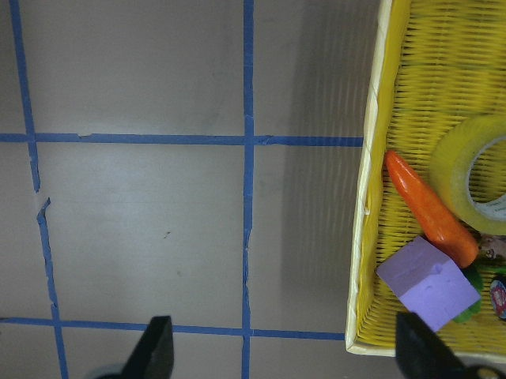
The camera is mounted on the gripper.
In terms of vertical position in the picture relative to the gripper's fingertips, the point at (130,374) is further down.
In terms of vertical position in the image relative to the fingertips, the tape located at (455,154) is further up.
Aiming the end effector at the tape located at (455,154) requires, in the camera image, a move up.
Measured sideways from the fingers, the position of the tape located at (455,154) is 17 cm to the right.
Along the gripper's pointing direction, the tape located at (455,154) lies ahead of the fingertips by 19 cm.
